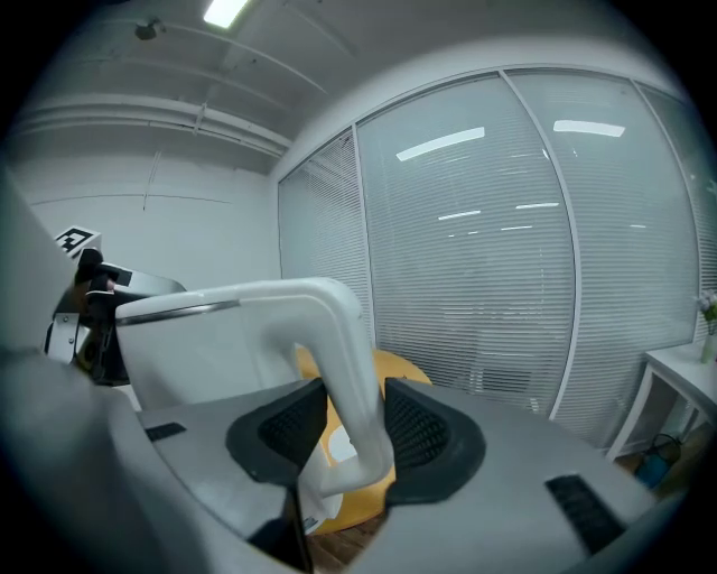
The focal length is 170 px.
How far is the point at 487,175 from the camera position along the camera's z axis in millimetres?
621

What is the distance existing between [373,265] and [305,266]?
0.657m

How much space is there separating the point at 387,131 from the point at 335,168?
1.543ft

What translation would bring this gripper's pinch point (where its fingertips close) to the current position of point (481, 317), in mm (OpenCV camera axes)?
(595, 95, 602)

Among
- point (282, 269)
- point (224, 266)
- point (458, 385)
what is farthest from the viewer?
point (282, 269)

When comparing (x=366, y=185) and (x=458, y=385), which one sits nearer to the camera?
(x=458, y=385)

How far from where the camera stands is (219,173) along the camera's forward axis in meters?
1.243

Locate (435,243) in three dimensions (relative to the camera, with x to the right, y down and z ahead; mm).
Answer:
(392, -224, 818)

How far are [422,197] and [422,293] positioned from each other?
1.708 ft

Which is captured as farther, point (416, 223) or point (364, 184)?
point (364, 184)

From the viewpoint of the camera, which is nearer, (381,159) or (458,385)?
(458,385)

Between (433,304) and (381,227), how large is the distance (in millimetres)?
539

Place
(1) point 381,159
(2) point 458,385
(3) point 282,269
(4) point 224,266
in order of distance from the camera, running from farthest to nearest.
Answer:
1. (3) point 282,269
2. (4) point 224,266
3. (1) point 381,159
4. (2) point 458,385

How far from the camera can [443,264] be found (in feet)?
2.633

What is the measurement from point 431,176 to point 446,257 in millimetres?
453

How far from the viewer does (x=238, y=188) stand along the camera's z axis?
4.602ft

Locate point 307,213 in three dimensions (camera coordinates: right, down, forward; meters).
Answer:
(-0.446, -0.632, 1.354)

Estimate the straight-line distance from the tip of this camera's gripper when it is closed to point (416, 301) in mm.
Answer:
852

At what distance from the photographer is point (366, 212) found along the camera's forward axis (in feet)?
3.387

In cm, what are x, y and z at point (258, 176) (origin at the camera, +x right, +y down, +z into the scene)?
(-116.6, -127.6, 157.8)

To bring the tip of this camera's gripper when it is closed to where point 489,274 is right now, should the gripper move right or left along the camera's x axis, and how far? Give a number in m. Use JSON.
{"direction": "right", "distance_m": 0.613}

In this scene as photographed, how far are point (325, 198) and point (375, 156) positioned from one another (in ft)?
1.619

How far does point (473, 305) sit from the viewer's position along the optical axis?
72.8 cm

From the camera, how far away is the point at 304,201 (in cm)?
137.6

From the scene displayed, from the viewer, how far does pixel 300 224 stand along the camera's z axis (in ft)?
4.618

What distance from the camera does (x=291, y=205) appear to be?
1480 millimetres

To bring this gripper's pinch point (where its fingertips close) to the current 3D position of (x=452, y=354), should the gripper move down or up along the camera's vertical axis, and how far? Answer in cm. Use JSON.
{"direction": "down", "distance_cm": 30.5}
